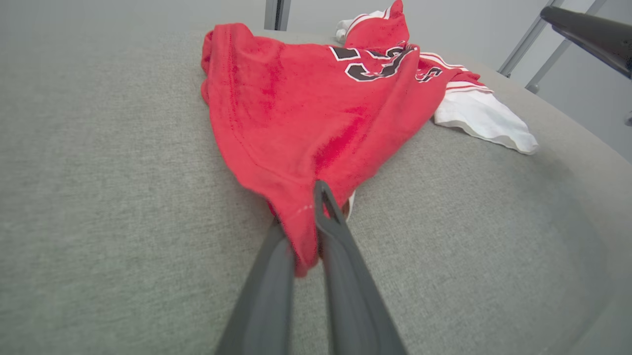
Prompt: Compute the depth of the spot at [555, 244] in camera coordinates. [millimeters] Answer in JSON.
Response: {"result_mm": 180}

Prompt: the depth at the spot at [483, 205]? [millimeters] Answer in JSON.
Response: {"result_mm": 194}

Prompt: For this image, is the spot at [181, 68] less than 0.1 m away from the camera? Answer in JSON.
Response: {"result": false}

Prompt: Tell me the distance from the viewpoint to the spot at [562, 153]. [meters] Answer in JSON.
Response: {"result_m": 0.291}

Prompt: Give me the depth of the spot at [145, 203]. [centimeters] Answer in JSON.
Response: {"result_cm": 12.9}

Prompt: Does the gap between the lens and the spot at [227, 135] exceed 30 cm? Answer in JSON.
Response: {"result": false}

